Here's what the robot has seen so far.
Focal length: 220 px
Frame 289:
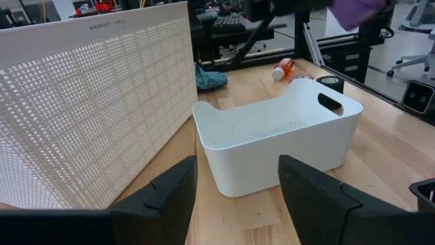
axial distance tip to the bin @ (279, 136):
4.7 inches.
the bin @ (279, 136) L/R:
Right.
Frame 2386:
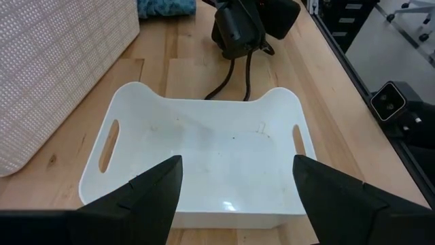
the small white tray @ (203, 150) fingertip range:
7.1 inches.
